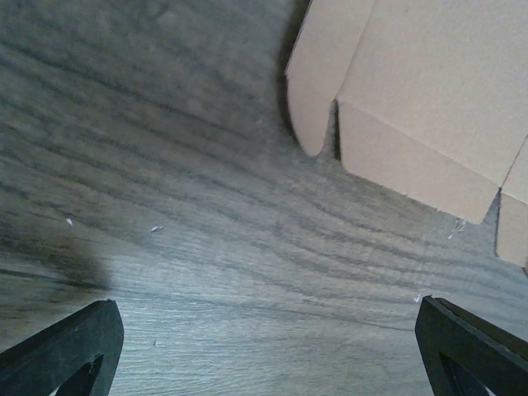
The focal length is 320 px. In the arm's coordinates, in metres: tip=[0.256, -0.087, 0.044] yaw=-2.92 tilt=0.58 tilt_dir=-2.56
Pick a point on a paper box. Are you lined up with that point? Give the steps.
Paper box: at (424, 76)
Going straight down, the gripper lands at: (218, 269)
Offset right in the image ≈ 0.113 m
Offset up in the image ≈ 0.077 m
Image right, in the arm's axes = (cos(yaw), sin(yaw)) = (cos(-2.92), sin(-2.92)) = (-0.976, -0.220)
Image up, in the arm's axes = (-sin(yaw), cos(yaw)) = (0.220, -0.976)
Move = offset right · image right + offset up · image up = 0.113 · (-0.976, -0.220) + 0.077 · (0.220, -0.976) = (-0.093, -0.100) m
Goal = tip + move = (0.256, -0.087) + (-0.093, -0.100) = (0.163, -0.187) m
Distance to move = √((-0.093)² + (-0.100)²) = 0.137 m
Lined up (within 0.02 m)? 0.137 ≥ 0.02, so no
